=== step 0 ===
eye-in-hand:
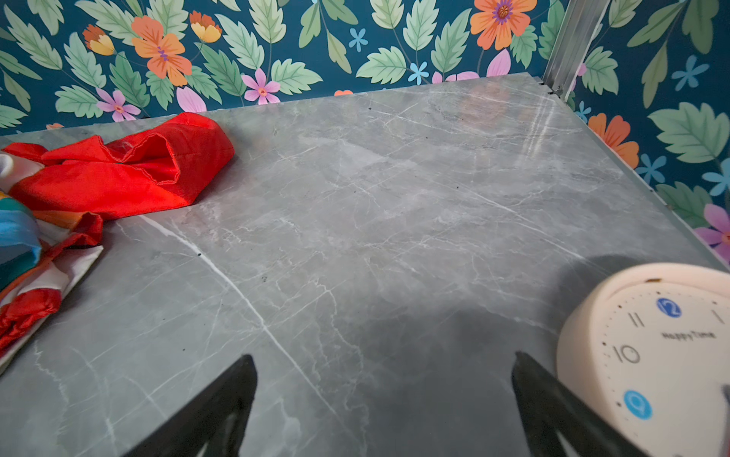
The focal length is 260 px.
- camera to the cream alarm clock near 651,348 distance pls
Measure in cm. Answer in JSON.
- {"estimate_cm": 13}
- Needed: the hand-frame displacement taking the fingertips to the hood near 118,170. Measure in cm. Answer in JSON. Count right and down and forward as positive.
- {"right_cm": -25, "down_cm": -2, "forward_cm": 18}
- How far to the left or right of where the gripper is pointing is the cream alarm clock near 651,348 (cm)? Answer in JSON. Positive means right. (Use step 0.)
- {"right_cm": 14}
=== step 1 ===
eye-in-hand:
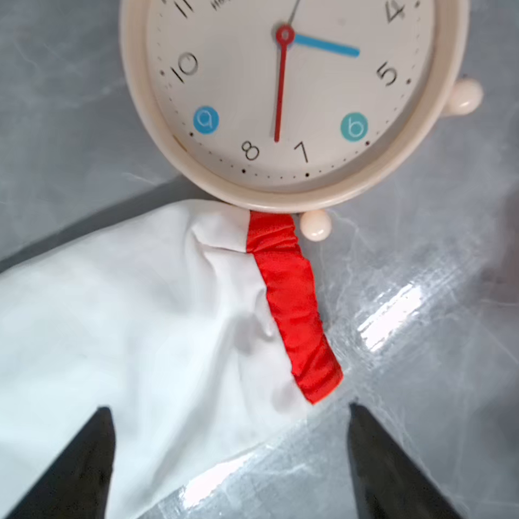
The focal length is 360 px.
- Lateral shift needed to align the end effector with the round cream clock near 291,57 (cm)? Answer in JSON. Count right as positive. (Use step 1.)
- {"right_cm": 3}
